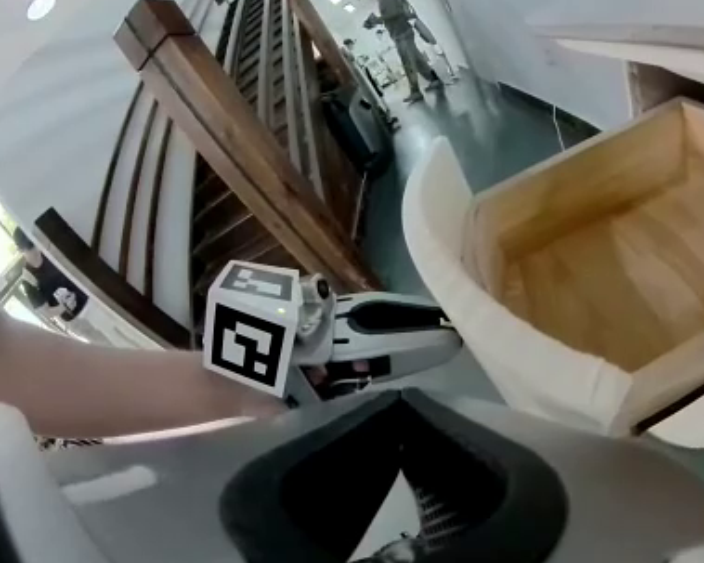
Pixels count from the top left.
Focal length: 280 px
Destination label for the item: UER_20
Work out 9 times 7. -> 63
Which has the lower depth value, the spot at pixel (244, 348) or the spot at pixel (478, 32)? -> the spot at pixel (244, 348)
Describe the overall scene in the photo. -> A fisheye view shows an indoor space with a dark wooden staircase on the left and an open, empty-looking wooden drawer on the right. A bare arm reaches in from the left beside a handheld device with a black-and-white marker cube on it. People are visible in the background, and the black jaws of a gripper are at the bottom.
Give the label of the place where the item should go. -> UER_20
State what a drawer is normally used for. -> A drawer is normally used for storing things inside a piece of furniture.
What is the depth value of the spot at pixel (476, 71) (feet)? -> 8.4 feet
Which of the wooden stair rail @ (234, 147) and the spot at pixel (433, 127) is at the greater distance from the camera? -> the spot at pixel (433, 127)
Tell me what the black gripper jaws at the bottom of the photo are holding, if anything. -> Nothing that can be seen
